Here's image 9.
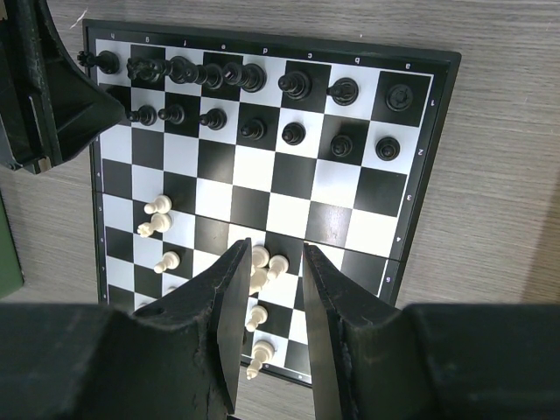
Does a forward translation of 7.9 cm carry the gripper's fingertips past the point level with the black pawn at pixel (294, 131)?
no

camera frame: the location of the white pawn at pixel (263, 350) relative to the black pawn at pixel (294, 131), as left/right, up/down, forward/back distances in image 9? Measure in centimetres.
2.4 to the left, 17.7 down, 6.0 forward

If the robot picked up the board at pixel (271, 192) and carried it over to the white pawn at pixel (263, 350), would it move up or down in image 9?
down

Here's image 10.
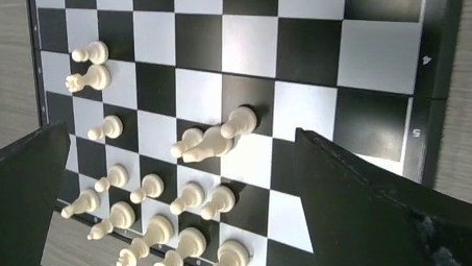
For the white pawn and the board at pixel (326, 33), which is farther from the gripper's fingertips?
white pawn

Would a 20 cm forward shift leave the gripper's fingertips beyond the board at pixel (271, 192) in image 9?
yes

